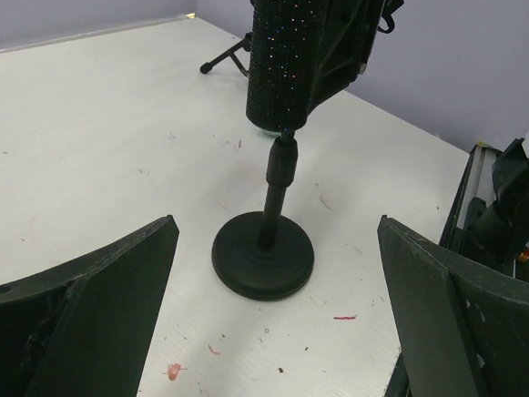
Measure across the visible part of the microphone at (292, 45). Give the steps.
Actual span: about 3.8 cm
Edges: (252, 41), (320, 48)
Span in pixels = sqrt((320 - 252)^2 + (48 - 41)^2) = 68 px
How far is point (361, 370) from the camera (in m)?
0.324
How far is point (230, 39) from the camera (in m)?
0.820
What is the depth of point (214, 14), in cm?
88.0
